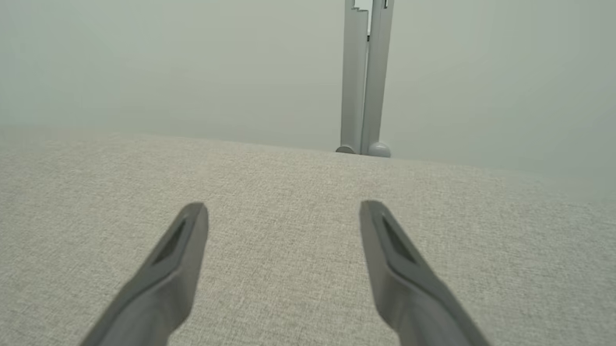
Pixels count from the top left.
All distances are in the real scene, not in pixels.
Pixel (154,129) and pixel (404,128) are 522 mm apart.
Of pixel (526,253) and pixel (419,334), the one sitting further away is pixel (526,253).
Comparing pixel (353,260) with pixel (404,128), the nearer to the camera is pixel (353,260).
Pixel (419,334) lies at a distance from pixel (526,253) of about 224 mm.
